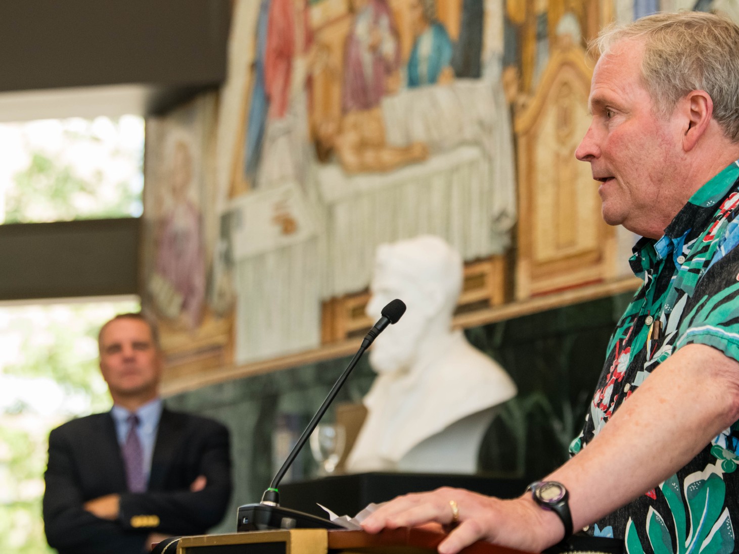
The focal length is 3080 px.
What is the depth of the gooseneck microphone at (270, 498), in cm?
307.8
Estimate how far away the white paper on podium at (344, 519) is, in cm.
304.1
